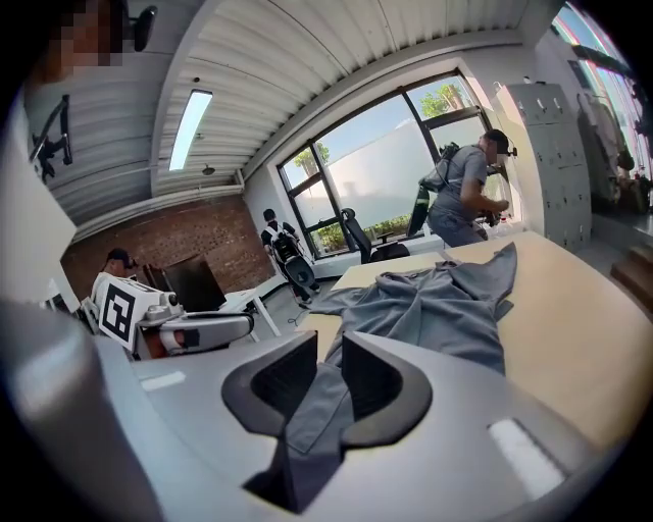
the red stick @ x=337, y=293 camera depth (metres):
No red stick visible.
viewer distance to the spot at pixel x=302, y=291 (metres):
2.3
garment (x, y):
x=439, y=302
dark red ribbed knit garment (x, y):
Not in frame.
